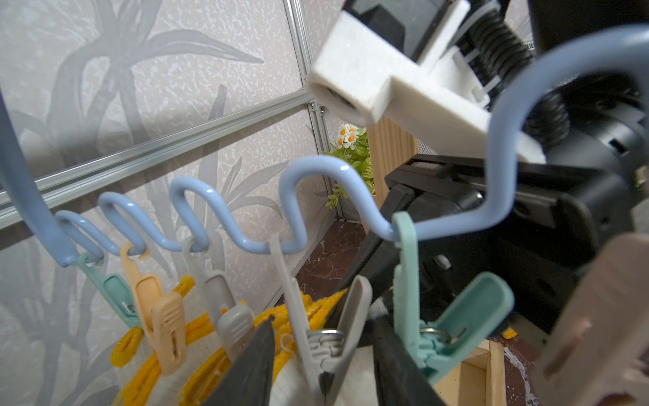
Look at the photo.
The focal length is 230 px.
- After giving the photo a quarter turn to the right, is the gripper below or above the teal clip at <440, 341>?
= above
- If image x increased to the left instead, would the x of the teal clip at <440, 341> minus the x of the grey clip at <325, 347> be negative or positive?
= negative
